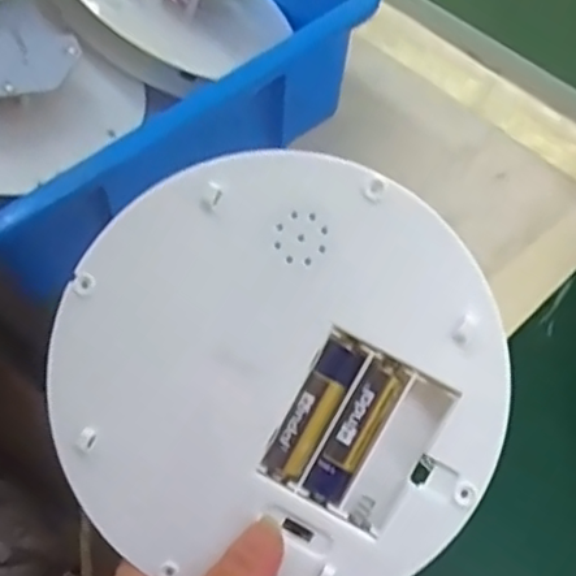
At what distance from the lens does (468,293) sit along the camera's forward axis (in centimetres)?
24.8

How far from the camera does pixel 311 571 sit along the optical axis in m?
0.245

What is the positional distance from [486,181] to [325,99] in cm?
11.3

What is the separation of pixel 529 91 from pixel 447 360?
0.345 meters

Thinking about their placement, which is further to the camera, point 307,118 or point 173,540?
point 307,118

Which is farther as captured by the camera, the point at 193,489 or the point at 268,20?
the point at 268,20

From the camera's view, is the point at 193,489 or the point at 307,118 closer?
the point at 193,489

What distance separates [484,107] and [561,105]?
0.173ft

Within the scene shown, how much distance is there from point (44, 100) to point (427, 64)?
259mm

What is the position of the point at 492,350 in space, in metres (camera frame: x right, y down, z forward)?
(0.065, 0.021, 0.248)

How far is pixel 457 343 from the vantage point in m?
0.249

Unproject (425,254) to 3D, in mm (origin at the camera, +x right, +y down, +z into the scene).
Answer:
(44, -10, 252)

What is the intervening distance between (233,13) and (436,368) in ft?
0.984

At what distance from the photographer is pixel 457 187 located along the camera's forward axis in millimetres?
494

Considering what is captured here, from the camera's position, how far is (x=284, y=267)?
25.9cm

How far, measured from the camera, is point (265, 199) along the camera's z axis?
0.261m

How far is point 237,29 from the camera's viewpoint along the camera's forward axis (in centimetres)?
47.9

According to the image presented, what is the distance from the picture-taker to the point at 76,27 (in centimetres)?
42.2

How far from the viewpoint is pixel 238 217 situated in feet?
0.857

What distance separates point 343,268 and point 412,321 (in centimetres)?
2.9

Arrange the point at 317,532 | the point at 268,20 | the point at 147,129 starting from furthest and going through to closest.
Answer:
1. the point at 268,20
2. the point at 147,129
3. the point at 317,532

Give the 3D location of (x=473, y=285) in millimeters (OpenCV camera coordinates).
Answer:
(59, 0, 249)

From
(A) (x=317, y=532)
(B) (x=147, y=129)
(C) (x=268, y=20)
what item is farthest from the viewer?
(C) (x=268, y=20)
